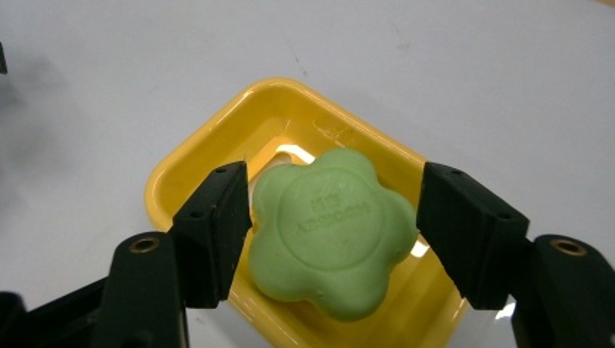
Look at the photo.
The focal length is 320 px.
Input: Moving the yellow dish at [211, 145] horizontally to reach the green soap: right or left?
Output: right
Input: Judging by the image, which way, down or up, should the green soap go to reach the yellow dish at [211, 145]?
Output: up
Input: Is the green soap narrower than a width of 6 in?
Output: yes
